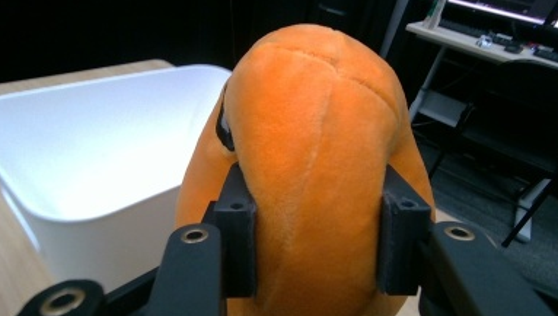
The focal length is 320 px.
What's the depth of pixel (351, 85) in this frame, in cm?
Its depth is about 7.5 centimetres.
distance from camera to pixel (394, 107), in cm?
About 8.3 centimetres.
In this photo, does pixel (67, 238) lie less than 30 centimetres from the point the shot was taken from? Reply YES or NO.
YES
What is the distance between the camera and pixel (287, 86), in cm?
About 7.5 centimetres.
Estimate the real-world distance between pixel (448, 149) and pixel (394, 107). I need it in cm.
Estimated: 159.5 centimetres.
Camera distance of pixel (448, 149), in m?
1.480 metres.
